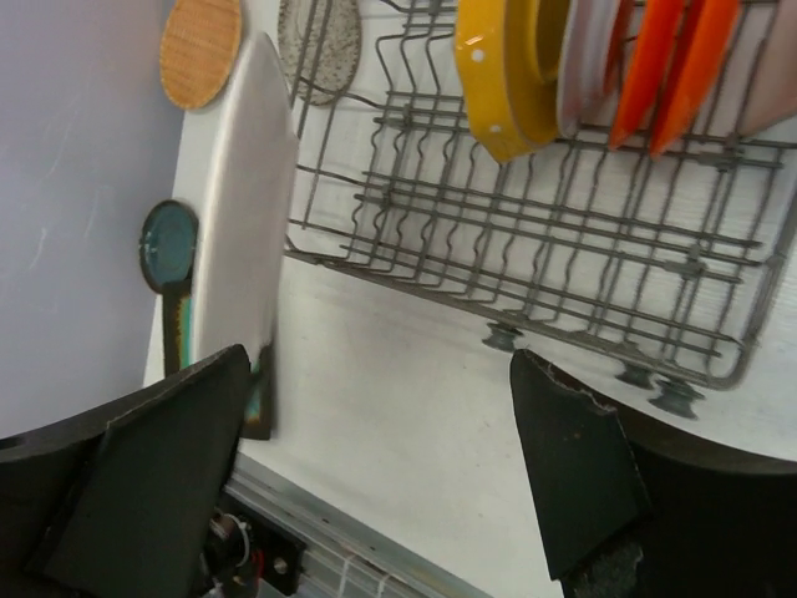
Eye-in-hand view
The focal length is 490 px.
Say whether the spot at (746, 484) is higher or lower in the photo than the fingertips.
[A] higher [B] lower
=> [B]
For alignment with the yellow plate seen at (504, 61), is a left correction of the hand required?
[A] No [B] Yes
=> [A]
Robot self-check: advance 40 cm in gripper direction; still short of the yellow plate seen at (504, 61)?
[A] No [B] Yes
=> [A]
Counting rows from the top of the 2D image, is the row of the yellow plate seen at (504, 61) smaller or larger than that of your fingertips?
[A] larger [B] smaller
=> [B]
